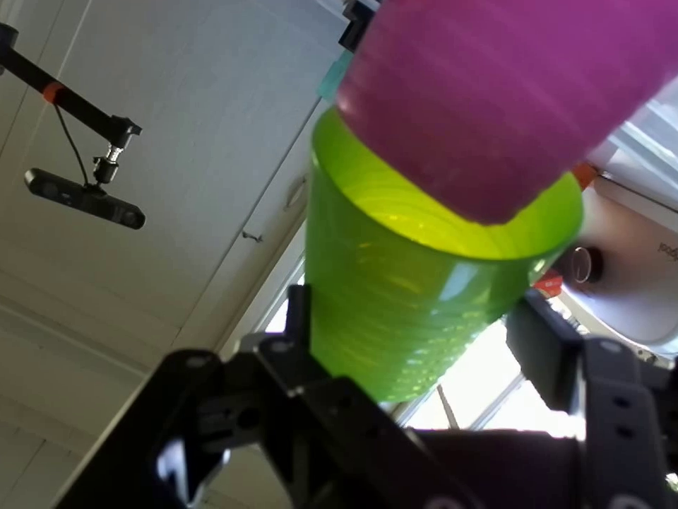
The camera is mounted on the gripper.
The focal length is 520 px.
1. What is the distance between the camera and point (219, 266)? (Unit: centimetres) Digits only.
152.1
2. Estimate how far from the lens point (34, 86) is. (Unit: centimetres) Digits only.
73.1
3. the depth at the green cup at (408, 297)? (Unit: centimetres) Digits only.
13.1
4. From the camera, how far is point (331, 282)? (Unit: centimetres) Digits only.
14.2
5. I want to know how far point (63, 141) is from the camera. (Unit: centimetres) Digits only.
137.8
6. What's the range from the camera to point (342, 332)? (Unit: centimetres) Digits only.
15.2
